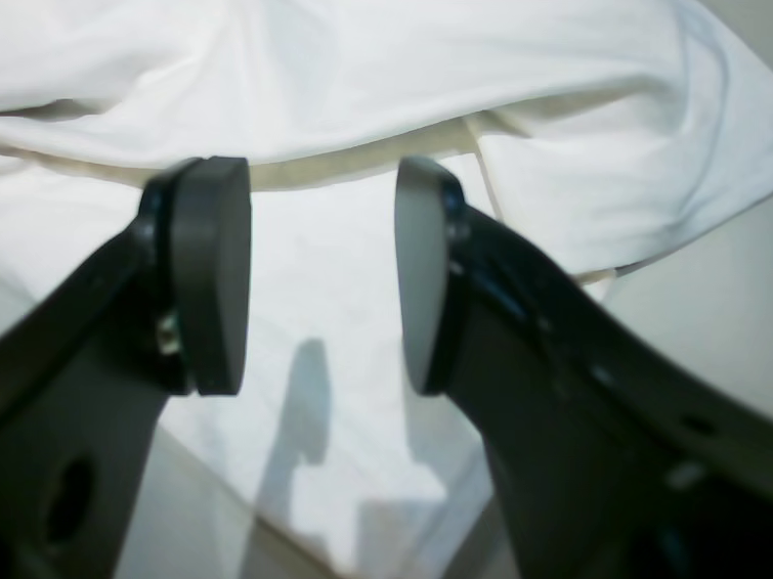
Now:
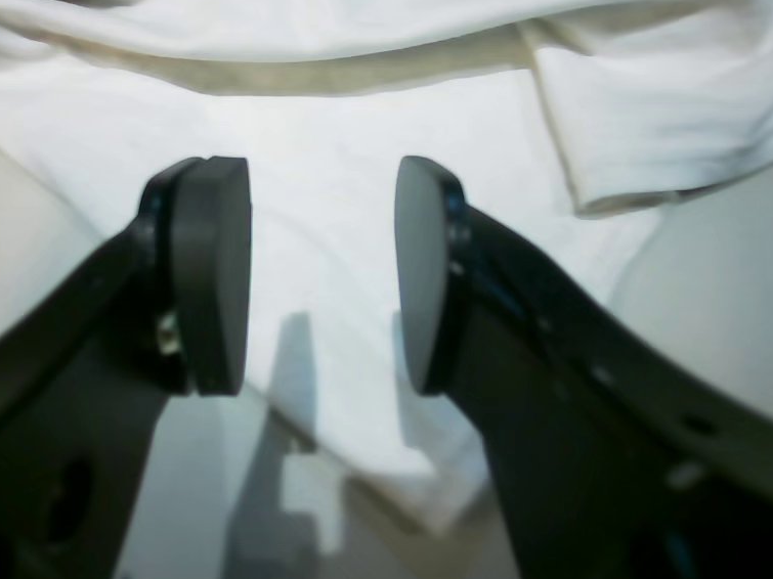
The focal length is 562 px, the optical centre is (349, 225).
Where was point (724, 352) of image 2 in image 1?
hidden
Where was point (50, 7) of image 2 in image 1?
[21, 127]
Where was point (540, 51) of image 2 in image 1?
[483, 139]
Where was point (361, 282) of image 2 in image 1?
[328, 372]
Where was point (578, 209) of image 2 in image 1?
hidden
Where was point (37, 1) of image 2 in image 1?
[8, 122]
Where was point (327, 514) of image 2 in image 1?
out of view
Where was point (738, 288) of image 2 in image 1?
[683, 355]
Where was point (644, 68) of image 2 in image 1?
[579, 150]
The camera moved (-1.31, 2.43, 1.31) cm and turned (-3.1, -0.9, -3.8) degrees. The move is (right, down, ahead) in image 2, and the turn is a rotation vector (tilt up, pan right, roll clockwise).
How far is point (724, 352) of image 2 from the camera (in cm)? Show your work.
Match in image 1: hidden, so can't triangulate
Depth: about 20.3 cm
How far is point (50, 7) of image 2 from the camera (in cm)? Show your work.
Match in image 1: (21, 127)
Lens distortion: small
Without the rotation = (21, 127) rotated by (3.1, 0.9, 3.8) degrees = (37, 75)
Disparity in y = 75 - 7 = 68 px
Pixels from centre = 75 - 225 = -150 px
Depth = (focal length * move down - pixels from centre * move ahead) / disparity = (562 * 2.43 - (-150) * 1.31) / 68 = (1365.66 - (-196.5)) / 68 = 1562.16 / 68 = 23.0 cm
